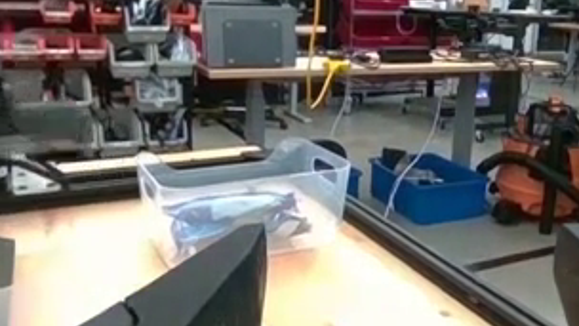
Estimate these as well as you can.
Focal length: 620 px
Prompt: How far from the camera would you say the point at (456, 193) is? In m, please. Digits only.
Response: 2.87

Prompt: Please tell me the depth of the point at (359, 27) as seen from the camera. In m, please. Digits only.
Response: 3.66

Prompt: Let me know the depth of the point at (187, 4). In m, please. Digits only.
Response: 2.34

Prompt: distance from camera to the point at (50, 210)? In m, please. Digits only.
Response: 0.71

